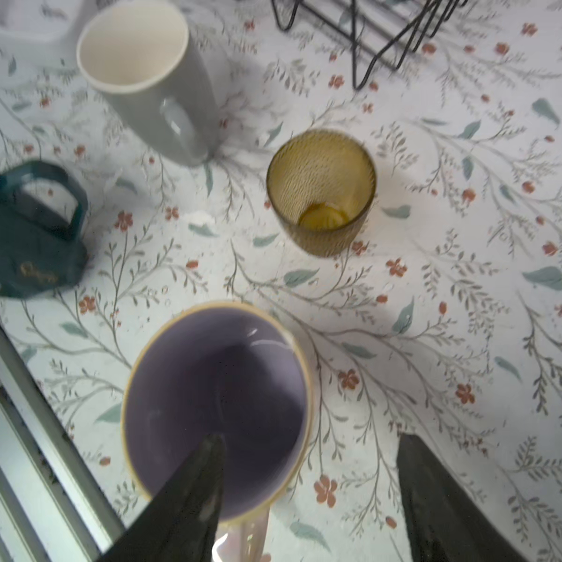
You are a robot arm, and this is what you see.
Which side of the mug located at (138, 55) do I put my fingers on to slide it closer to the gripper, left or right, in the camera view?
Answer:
Left
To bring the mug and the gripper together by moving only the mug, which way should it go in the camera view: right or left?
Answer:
Right
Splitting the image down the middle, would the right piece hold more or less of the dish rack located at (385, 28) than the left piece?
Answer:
More
